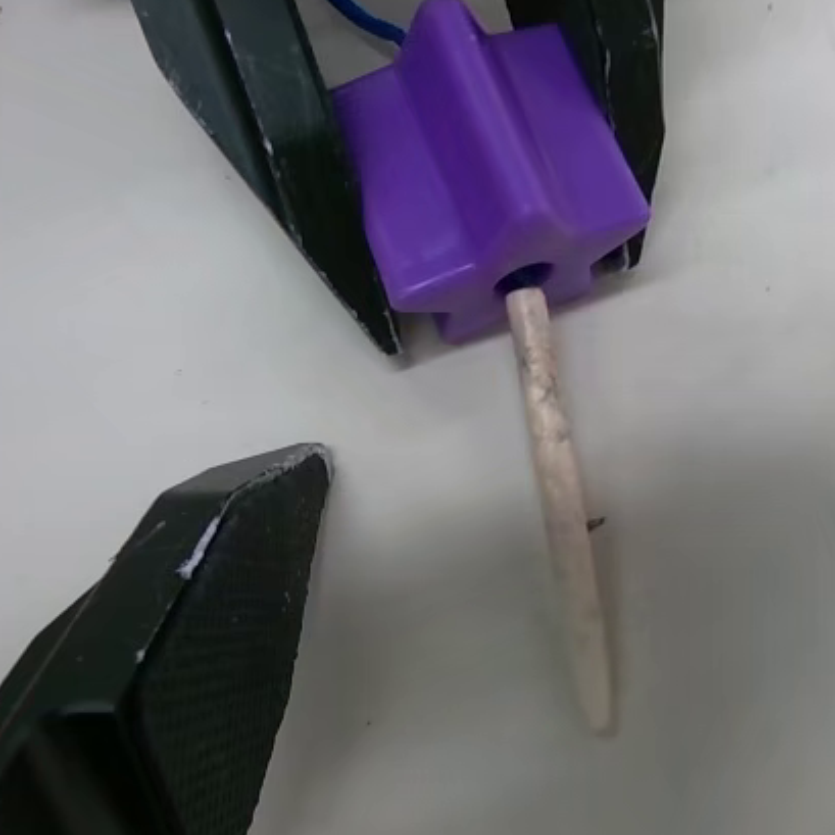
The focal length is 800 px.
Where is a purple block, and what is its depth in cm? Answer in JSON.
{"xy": [490, 166], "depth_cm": 8.6}
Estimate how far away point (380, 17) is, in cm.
12.2
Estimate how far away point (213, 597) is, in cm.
6.7
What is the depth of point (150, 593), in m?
0.064
